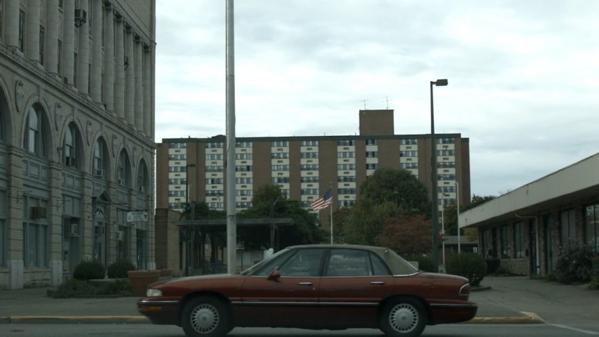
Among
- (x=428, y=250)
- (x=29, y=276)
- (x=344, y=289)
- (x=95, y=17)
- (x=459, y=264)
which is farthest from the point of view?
(x=428, y=250)

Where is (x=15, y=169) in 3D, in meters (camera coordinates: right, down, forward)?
(-12.21, 0.04, 33.97)

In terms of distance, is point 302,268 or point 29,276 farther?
point 29,276

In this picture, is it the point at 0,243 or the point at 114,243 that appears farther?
the point at 114,243

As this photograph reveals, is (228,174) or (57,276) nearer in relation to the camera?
(228,174)

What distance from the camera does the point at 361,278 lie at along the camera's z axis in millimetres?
12484

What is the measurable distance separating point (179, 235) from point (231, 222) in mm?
47913

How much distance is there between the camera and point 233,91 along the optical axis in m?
20.6

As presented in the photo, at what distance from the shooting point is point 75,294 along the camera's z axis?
25734 mm

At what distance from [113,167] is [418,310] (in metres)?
38.9

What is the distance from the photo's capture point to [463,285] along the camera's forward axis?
1264 centimetres

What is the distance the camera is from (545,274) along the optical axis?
38.2 meters

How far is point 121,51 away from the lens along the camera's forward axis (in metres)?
52.2

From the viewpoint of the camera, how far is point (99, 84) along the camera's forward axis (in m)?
46.7

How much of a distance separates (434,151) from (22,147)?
59.3 ft

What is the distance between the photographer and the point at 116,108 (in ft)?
169

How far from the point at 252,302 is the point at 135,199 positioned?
1689 inches

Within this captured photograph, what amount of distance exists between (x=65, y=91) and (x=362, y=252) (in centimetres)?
3047

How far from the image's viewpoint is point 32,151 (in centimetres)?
3681

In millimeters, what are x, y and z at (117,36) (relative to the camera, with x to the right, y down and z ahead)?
(-11996, -8673, 51969)

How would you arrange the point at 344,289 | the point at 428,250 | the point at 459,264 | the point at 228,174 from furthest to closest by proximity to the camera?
1. the point at 428,250
2. the point at 459,264
3. the point at 228,174
4. the point at 344,289

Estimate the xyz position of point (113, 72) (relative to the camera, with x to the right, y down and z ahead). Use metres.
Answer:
(-11.82, -6.08, 50.09)

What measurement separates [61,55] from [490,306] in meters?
28.7
